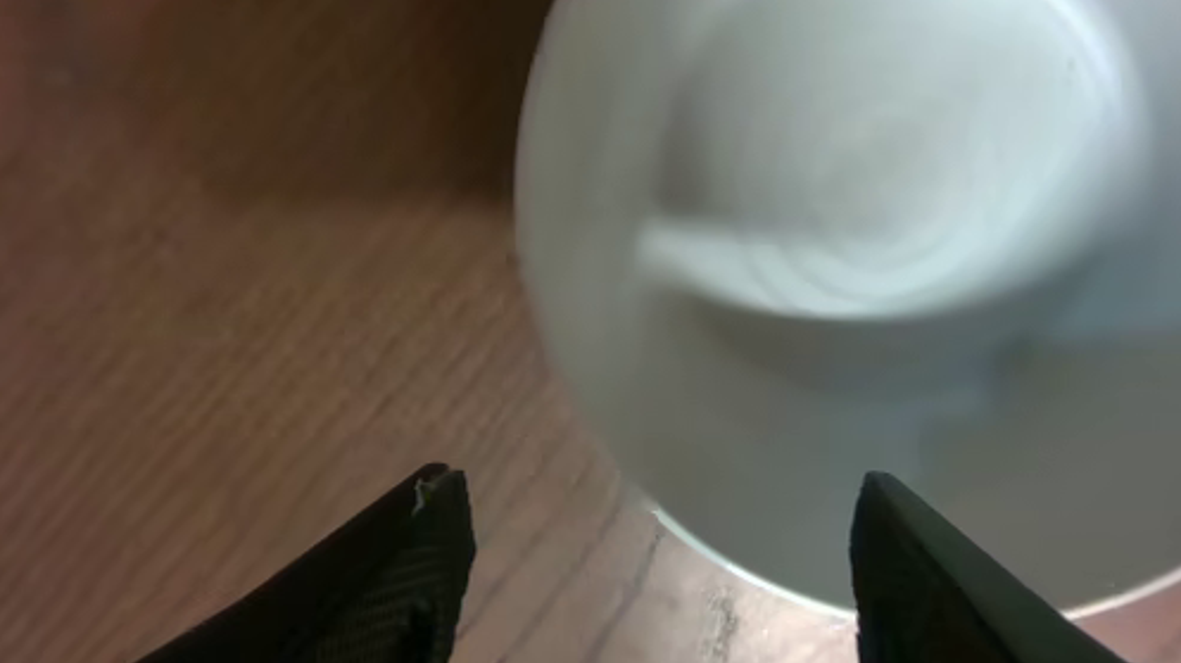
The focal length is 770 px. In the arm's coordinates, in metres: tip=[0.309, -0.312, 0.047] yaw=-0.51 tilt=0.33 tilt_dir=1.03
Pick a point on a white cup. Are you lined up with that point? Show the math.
White cup: pixel (970, 205)
Where the gripper would land: (649, 424)
Gap right in the picture ≈ 0.060 m
Gap up in the picture ≈ 0.038 m
Picture right, in the arm's axes = (cos(yaw), sin(yaw)) = (cos(-0.51), sin(-0.51)) = (0.873, -0.488)
Picture up, in the arm's axes = (-sin(yaw), cos(yaw)) = (0.488, 0.873)
Move = gap right * picture right + gap up * picture up = 0.060 * (0.873, -0.488) + 0.038 * (0.488, 0.873) = (0.071, 0.004) m
Goal = tip + move = (0.309, -0.312) + (0.071, 0.004) = (0.380, -0.308) m
Length of the move = sqrt(0.071^2 + 0.004^2) = 0.071 m
Lined up (within 0.02 m)? 0.071 >= 0.02, so no
